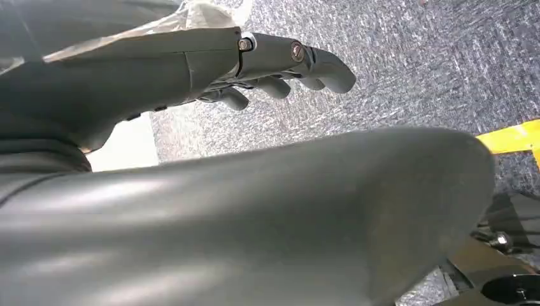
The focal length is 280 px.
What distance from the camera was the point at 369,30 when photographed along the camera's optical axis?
2.137ft

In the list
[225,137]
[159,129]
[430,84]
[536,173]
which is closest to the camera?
[536,173]

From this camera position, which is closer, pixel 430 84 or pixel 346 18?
pixel 430 84

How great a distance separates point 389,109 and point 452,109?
12.6cm

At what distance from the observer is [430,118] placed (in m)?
0.57

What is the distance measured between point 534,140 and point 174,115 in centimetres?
144.8

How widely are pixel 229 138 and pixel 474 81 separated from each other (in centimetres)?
82.8

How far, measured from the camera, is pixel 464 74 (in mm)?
516

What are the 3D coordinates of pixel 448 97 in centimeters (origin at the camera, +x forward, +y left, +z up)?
(53.8, -35.2, 11.2)

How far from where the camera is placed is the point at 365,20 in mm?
658

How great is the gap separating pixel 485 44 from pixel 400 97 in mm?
169

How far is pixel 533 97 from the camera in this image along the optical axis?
44.9 centimetres

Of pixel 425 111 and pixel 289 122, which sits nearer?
pixel 425 111

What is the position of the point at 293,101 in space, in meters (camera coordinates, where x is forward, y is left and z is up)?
(0.856, -0.075, 0.163)

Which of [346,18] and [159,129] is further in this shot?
[159,129]

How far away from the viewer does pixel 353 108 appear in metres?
0.70

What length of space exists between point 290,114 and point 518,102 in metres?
0.54

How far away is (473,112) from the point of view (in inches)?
20.07

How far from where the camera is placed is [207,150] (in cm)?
126.7

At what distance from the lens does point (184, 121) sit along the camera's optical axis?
143.1 cm

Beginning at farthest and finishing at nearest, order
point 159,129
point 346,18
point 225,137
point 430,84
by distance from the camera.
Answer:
point 159,129 > point 225,137 > point 346,18 > point 430,84

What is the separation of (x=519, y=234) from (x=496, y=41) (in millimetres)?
335

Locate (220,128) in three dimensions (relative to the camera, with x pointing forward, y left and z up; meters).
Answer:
(1.180, 0.211, 0.111)
